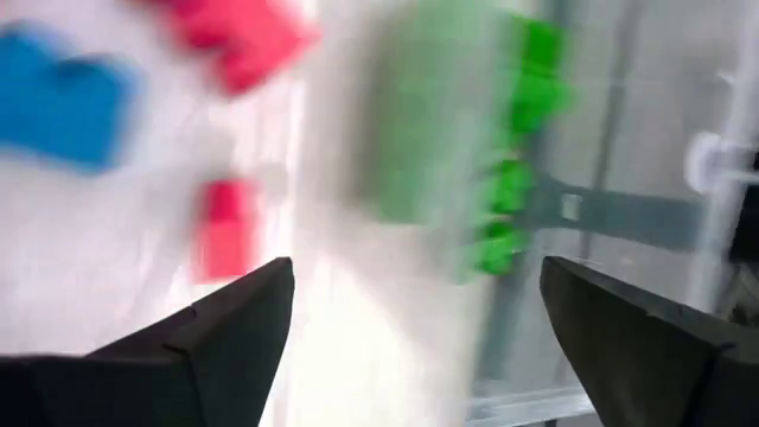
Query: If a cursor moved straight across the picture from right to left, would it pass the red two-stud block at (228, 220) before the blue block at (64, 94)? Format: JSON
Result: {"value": "yes"}
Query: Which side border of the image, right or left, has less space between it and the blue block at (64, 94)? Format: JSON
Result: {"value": "left"}
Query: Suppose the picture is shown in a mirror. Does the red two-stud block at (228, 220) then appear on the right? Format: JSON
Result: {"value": "yes"}
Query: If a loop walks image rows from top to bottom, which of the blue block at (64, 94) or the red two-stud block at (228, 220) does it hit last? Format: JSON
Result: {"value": "the red two-stud block"}
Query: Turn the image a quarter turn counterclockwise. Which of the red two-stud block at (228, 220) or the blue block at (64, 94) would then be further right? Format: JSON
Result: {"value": "the red two-stud block"}
